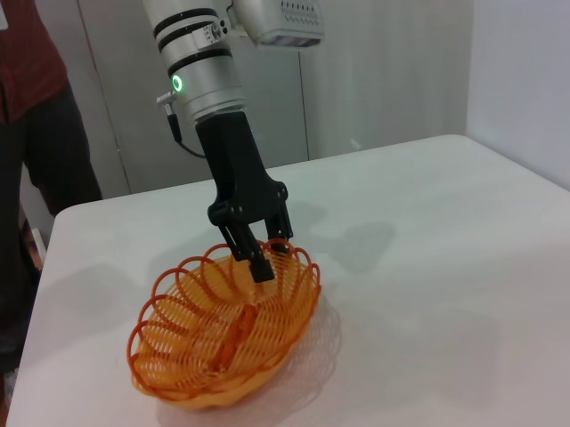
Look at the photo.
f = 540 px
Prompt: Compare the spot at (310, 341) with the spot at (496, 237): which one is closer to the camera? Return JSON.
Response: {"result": "spot at (310, 341)"}

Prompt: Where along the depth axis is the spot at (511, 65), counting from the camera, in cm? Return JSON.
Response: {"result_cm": 71.4}

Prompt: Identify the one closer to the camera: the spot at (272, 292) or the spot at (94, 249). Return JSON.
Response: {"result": "spot at (272, 292)"}

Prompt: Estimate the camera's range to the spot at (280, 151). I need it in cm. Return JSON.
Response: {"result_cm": 217.3}

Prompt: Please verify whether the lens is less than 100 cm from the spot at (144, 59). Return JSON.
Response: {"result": false}

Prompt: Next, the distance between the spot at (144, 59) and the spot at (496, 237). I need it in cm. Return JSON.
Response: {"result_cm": 154.4}

